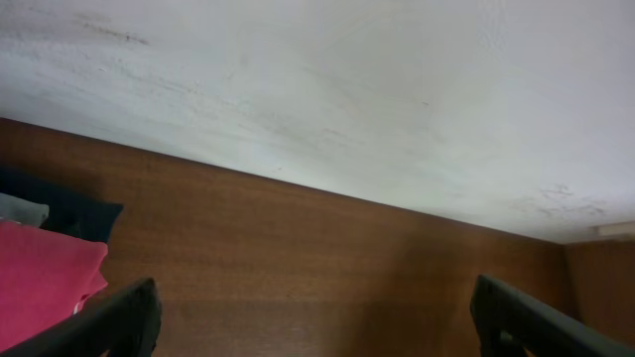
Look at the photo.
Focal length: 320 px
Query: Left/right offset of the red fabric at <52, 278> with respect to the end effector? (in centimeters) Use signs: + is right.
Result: -13.6
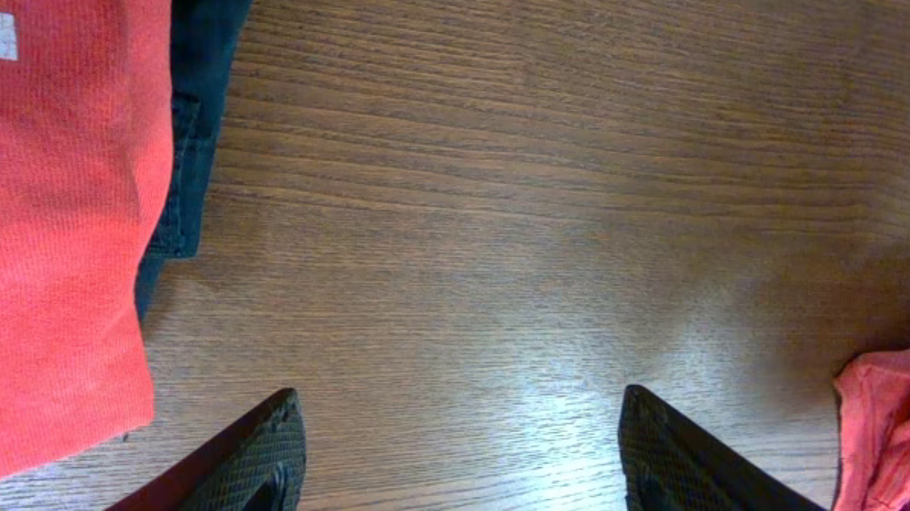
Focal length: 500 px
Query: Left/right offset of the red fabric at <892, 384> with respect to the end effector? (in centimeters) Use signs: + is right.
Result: 25.8
